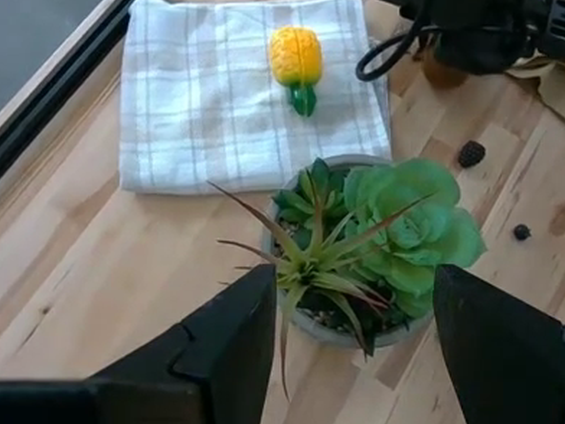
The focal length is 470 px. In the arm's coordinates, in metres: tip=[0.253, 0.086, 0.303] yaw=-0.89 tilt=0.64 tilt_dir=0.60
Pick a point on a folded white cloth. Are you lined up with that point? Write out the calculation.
Folded white cloth: at (218, 103)
Where the gripper would land if lowered vertically: (319, 325)
Offset right in the image ≈ -0.091 m
Offset up in the image ≈ 0.207 m
Image right, in the arm's axes = (cos(yaw), sin(yaw)) = (cos(-0.89), sin(-0.89)) = (0.629, -0.777)
Image up, in the arm's axes = (-sin(yaw), cos(yaw)) = (0.777, 0.629)
Move = offset right × image right + offset up × image up = -0.091 × (0.629, -0.777) + 0.207 × (0.777, 0.629) = (0.104, 0.201) m
Goal = tip + move = (0.253, 0.086) + (0.104, 0.201) = (0.357, 0.287) m
Length of the move = √(0.104² + 0.201²) = 0.226 m
Lined up (within 0.02 m)? 0.226 ≥ 0.02, so no
